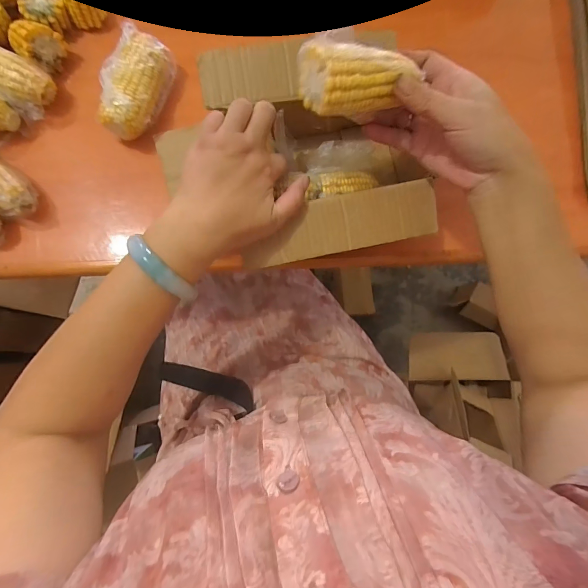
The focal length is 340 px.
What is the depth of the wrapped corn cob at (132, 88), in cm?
39.3
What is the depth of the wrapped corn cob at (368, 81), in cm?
26.5
